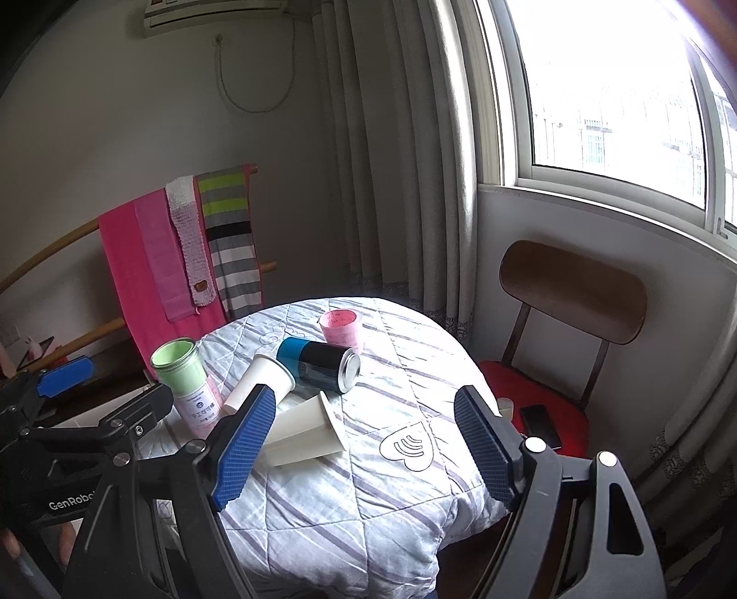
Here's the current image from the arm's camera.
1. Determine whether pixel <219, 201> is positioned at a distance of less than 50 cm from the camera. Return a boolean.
False
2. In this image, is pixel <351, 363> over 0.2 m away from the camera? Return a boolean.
True
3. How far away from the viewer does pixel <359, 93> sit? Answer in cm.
93.8 cm.
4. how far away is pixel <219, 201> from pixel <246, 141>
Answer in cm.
Approximately 46.1 cm.
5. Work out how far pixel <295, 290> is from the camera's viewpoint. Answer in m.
Maybe 1.585 m.
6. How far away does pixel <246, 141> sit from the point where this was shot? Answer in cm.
Its depth is about 118.5 cm.
